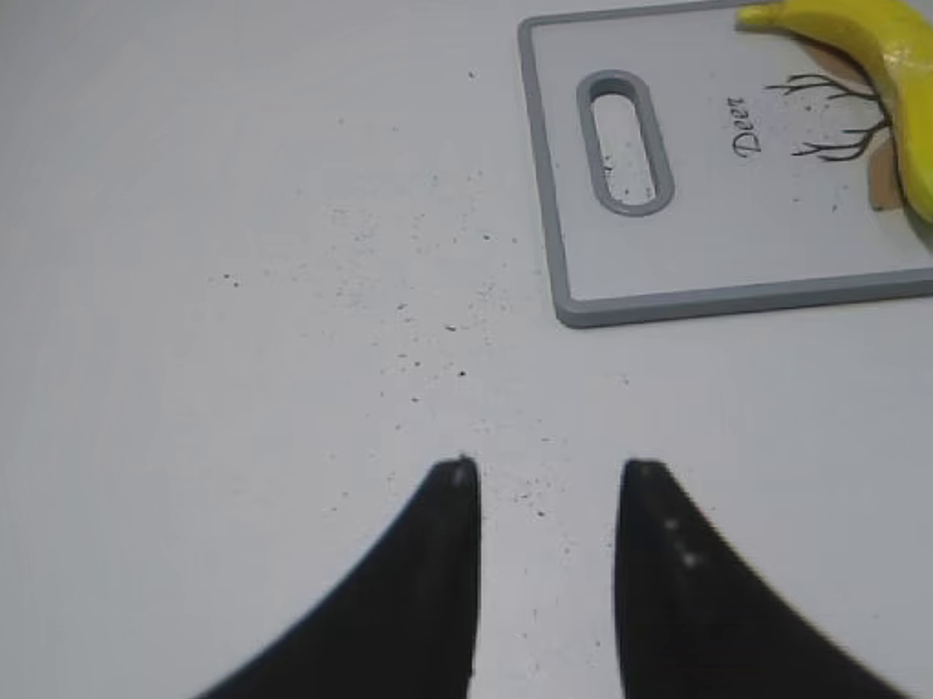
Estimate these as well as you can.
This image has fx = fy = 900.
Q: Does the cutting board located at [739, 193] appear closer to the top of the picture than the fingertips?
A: yes
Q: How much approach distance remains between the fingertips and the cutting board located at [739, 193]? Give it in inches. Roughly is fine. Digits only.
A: 13
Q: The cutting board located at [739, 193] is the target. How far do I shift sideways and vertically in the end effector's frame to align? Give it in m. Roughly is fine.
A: 0.10 to the right / 0.04 down
